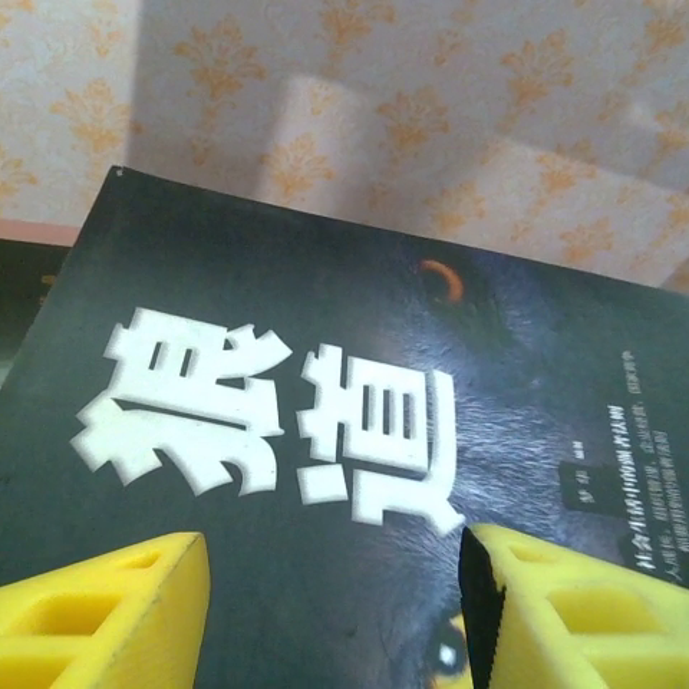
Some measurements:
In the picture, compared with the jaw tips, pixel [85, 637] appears lower.
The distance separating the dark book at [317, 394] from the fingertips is 5.5 cm.
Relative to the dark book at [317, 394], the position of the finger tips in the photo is lower.
